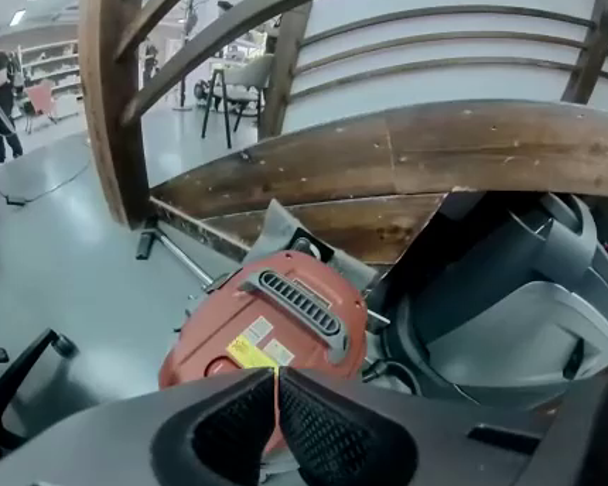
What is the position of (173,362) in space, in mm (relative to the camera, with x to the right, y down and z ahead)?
(-145, 135, 192)

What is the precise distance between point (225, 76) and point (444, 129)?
5.645 ft

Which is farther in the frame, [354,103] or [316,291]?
[354,103]

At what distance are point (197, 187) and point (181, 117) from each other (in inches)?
95.22

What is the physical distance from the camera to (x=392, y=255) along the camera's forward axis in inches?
23.68

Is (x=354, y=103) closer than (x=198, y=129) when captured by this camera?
Yes

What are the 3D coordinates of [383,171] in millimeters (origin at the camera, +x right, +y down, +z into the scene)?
(190, -169, 493)

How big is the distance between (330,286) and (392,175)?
338 mm

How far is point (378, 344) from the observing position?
2.451 ft

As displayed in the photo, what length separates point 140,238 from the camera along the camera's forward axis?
30.48 inches

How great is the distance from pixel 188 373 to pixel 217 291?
0.114 metres

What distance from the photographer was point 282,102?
5.550 ft

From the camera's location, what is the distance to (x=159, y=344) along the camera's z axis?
20.70 inches

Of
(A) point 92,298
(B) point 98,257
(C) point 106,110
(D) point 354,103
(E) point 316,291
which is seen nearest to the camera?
(E) point 316,291

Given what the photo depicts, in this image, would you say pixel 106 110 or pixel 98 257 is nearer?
pixel 106 110

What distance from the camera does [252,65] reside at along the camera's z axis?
4.542ft

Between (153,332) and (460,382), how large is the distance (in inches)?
39.34

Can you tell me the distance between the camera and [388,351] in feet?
2.273

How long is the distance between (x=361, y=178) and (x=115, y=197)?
94.1cm

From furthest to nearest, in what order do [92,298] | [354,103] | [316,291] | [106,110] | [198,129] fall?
[198,129] > [354,103] > [92,298] > [106,110] > [316,291]

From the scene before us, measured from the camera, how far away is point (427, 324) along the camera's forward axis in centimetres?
60.8

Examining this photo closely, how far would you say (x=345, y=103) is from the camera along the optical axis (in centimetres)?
156.5

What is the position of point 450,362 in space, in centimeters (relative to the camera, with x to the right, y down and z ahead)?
(46.0, 35.2, 54.6)
